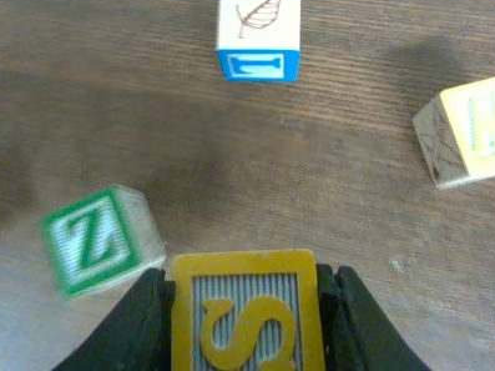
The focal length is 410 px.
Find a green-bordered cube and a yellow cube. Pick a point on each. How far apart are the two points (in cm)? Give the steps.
Green-bordered cube: at (100, 232), depth ≈ 14.0 cm
Yellow cube: at (485, 128), depth ≈ 13.3 cm
Gap in the image plane ≈ 13.4 cm
Depth gap = 14.0 − 13.3 = 0.7 cm
Total distance = √(gap in the image plane² + depth gap²) = √(13.4² + 0.7²) = 13.4 cm
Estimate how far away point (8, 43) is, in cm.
20.0
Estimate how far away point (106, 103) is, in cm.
18.6
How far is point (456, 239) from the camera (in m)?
0.155
